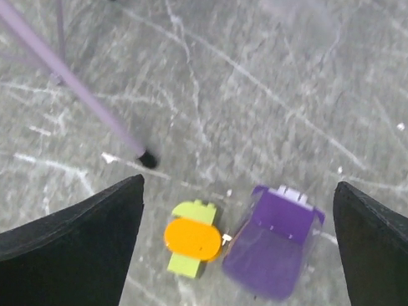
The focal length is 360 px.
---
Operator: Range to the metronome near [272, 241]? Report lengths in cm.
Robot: about 24.7 cm
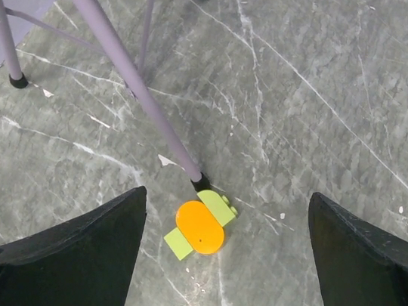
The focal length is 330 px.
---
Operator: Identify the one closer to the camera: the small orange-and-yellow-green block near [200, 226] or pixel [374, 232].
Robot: pixel [374, 232]
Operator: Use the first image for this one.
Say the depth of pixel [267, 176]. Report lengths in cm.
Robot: about 45.0 cm
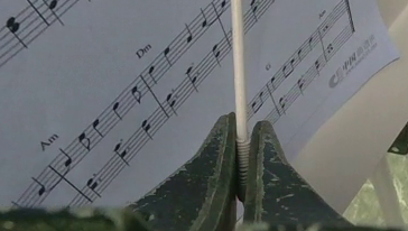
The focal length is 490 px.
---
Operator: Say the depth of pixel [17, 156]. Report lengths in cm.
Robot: about 15.9 cm
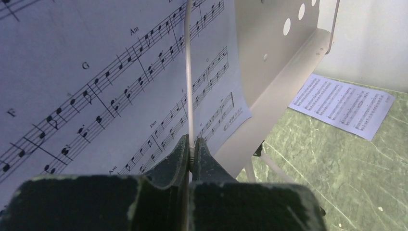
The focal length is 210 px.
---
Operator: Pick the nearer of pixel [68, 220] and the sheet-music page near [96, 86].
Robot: pixel [68, 220]
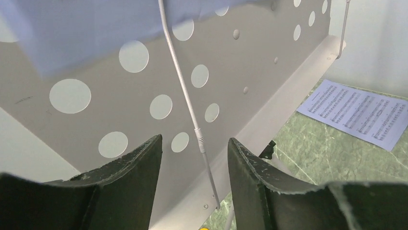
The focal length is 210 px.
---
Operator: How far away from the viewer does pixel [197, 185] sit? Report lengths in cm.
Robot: about 21.6 cm
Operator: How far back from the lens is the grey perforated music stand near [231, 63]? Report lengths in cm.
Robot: about 19.4 cm
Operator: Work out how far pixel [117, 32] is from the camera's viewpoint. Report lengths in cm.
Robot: about 12.3 cm
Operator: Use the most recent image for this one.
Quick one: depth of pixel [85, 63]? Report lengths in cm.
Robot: about 11.7 cm
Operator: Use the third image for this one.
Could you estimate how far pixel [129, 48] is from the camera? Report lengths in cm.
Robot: about 16.8 cm
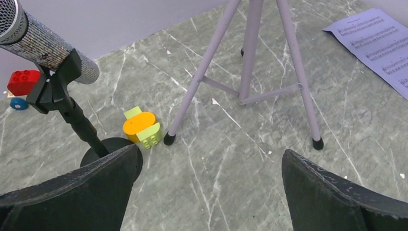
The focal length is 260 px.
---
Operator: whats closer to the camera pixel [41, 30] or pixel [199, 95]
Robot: pixel [41, 30]
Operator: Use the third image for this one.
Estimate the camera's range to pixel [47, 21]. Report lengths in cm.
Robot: about 14.8 cm
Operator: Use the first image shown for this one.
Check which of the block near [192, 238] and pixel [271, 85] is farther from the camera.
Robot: pixel [271, 85]
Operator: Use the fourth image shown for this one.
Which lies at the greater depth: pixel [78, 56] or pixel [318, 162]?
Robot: pixel [318, 162]
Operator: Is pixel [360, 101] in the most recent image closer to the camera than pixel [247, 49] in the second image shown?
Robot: no
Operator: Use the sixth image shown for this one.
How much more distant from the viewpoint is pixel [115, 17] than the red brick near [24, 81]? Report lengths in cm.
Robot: about 9.2 cm
